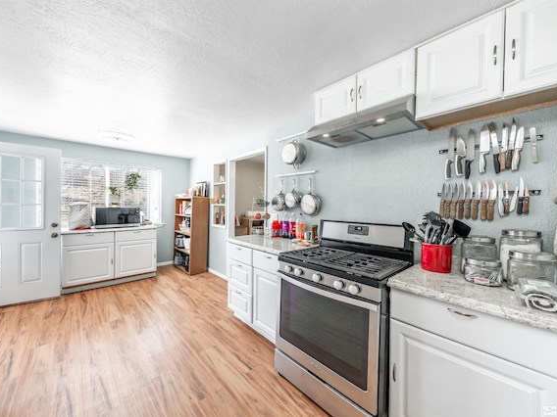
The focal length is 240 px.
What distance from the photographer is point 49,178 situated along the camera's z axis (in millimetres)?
2997

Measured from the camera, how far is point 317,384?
61.2 inches

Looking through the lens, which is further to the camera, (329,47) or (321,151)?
(321,151)

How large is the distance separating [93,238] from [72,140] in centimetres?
169

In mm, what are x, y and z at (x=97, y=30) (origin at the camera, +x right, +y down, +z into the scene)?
(-1070, -1050, 1339)

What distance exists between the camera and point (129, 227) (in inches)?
152

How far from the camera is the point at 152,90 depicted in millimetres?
2076

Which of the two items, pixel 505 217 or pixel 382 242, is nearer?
pixel 505 217

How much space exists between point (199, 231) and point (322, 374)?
3.31 metres

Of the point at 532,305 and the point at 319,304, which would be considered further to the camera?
the point at 319,304

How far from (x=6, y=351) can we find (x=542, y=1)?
13.9ft

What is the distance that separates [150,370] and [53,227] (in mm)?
2558

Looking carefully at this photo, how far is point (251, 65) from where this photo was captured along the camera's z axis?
172 cm

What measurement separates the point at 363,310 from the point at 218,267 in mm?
3264

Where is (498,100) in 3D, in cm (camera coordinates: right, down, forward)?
(113, -56, 126)

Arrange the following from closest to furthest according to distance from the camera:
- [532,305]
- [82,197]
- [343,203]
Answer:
[532,305] → [343,203] → [82,197]

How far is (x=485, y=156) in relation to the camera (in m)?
1.53

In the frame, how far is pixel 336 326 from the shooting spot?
1.48 m

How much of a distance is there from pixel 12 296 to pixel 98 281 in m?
0.89

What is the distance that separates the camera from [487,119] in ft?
4.98

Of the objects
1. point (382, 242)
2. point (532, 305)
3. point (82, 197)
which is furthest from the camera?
point (82, 197)

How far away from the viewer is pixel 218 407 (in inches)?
59.0

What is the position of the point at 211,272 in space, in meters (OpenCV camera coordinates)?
(-1.26, 1.19, 4.32)
